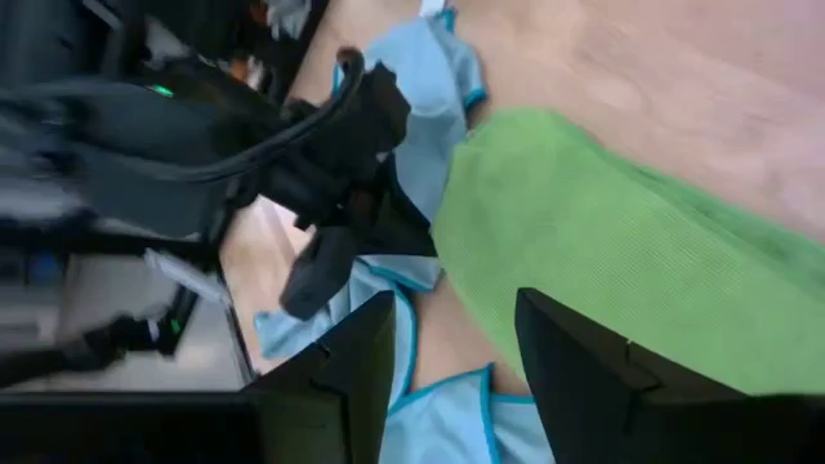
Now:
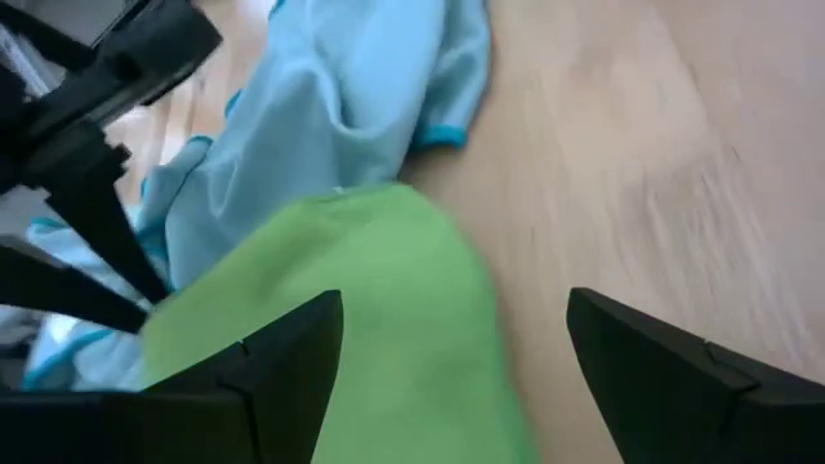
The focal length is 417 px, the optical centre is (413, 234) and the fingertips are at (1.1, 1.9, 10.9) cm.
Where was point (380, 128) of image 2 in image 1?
[448, 104]
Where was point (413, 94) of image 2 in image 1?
[451, 83]
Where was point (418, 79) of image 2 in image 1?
[450, 78]
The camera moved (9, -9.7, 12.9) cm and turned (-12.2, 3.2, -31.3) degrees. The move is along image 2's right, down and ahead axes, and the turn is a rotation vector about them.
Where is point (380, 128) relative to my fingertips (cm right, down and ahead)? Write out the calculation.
In image 1: (448, 104)
Lens distortion: small
Without the rotation = (448, 104) rotated by (12.2, -3.2, 31.3) degrees = (520, 40)
Parallax in x = 520 - 380 = 140 px
Pixels from centre = 520 - 413 = 107 px
Depth = (focal length * move right - pixels from centre * move ahead) / parallax = (417 * 9 - 107 * 12.9) / 140 = (3753 - 1380.3) / 140 = 2372.7 / 140 = 16.9 cm
Right of the camera = (x - centre x) * depth / focal length = (380 - 413) * 16.9 / 417 = -1.3 cm
Down from the camera = (y - centre y) * depth / focal length = (128 - 234) * 16.9 / 417 = -4.3 cm
Offset = (right, down, depth) - fingertips = (-1.3, -4.3, 16.9) - (1.1, 1.9, 10.9) = (-2.4, -6.2, 6.0) cm
Between the fingers? no
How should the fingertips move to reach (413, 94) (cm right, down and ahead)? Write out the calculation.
In image 1: (451, 83)
Lens distortion: small
Without the rotation = (451, 83) rotated by (12.2, -3.2, 31.3) degrees = (536, 20)
Parallax in x = 536 - 413 = 123 px
Pixels from centre = 536 - 413 = 123 px
Depth = (focal length * move right - pixels from centre * move ahead) / parallax = (417 * 9 - 123 * 12.9) / 123 = (3753 - 1586.7) / 123 = 2166.3 / 123 = 17.6 cm
Right of the camera = (x - centre x) * depth / focal length = (413 - 413) * 17.6 / 417 = 0.0 cm
Down from the camera = (y - centre y) * depth / focal length = (94 - 234) * 17.6 / 417 = -5.9 cm
Offset = (right, down, depth) - fingertips = (0.0, -5.9, 17.6) - (1.1, 1.9, 10.9) = (-1.1, -7.8, 6.7) cm
Between the fingers? no
